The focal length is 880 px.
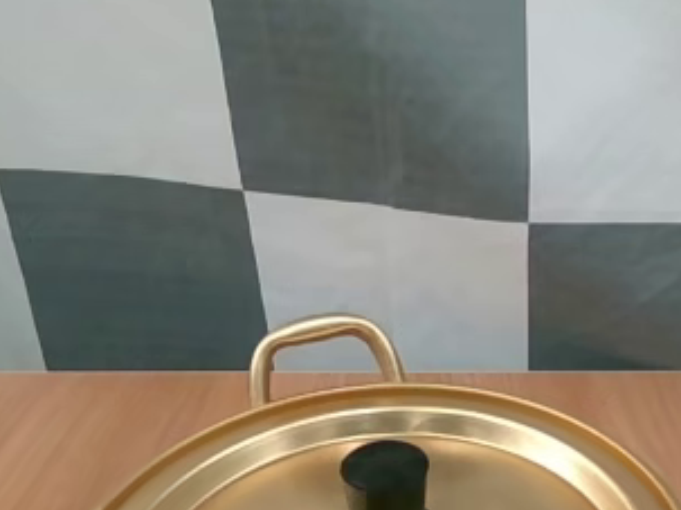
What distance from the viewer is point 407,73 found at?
440mm

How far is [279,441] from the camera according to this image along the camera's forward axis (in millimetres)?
286

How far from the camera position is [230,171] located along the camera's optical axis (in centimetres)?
49.1

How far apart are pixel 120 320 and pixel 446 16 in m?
0.28

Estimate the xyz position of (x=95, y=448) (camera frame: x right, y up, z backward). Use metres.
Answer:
(-0.112, -0.090, -0.420)

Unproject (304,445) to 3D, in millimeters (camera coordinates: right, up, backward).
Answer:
(-12, -63, -289)

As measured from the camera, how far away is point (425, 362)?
0.49m

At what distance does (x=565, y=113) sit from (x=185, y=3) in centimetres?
19.3

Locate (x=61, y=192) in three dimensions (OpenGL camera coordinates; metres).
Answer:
(-0.156, 0.034, -0.537)

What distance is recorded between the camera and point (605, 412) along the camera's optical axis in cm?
40.7

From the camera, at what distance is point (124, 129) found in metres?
0.50

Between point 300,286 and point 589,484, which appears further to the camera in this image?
point 300,286

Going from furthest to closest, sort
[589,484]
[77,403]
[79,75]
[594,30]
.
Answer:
1. [79,75]
2. [77,403]
3. [594,30]
4. [589,484]

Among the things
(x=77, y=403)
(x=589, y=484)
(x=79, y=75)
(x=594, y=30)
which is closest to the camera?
(x=589, y=484)

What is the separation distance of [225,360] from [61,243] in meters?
0.12

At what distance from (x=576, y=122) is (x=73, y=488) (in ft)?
0.94

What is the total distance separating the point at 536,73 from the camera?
428 mm

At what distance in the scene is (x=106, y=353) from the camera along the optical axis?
22.82 inches

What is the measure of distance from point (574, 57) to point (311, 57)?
0.13 m

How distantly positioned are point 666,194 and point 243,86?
0.22 meters

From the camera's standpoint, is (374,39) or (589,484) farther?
(374,39)

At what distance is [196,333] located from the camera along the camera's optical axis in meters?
0.55
